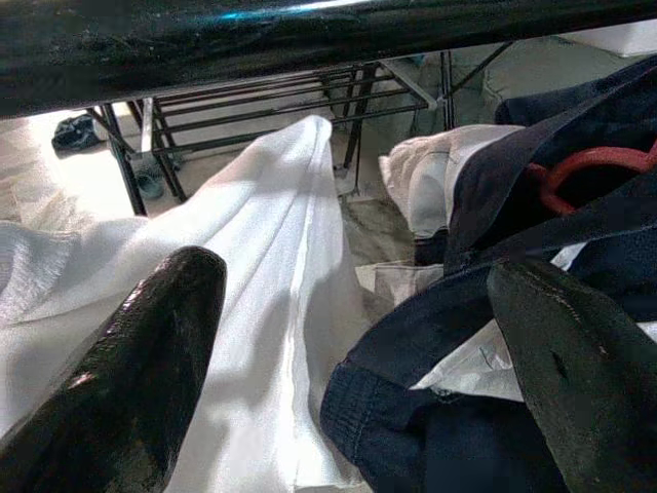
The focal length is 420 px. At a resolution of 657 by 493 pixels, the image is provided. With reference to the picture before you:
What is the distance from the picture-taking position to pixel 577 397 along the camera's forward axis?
0.226 ft

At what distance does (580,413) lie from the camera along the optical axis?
0.068 meters

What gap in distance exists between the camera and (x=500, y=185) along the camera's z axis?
0.191m

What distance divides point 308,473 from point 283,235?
0.151 m

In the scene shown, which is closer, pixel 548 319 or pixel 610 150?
pixel 548 319

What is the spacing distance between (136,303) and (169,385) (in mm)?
15

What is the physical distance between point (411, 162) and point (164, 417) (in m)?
0.270

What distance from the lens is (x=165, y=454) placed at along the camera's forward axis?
0.235 ft

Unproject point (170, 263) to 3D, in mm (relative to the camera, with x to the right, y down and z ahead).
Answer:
(-32, 4, 85)

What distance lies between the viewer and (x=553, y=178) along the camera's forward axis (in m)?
0.191

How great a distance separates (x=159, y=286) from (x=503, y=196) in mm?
157

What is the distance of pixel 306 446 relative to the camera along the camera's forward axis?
0.258m

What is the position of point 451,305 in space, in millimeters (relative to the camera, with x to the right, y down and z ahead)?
(53, 26, 181)

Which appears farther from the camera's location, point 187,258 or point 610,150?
point 610,150

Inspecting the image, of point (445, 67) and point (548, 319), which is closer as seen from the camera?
point (548, 319)

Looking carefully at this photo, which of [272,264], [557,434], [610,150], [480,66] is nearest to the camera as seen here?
[557,434]

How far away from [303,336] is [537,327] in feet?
0.691

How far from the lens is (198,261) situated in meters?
0.089

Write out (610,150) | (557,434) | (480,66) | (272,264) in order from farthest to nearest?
(480,66)
(272,264)
(610,150)
(557,434)

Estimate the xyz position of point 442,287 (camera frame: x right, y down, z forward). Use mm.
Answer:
(51, 18, 185)

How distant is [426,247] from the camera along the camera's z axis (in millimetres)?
308

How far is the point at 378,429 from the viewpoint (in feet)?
0.739
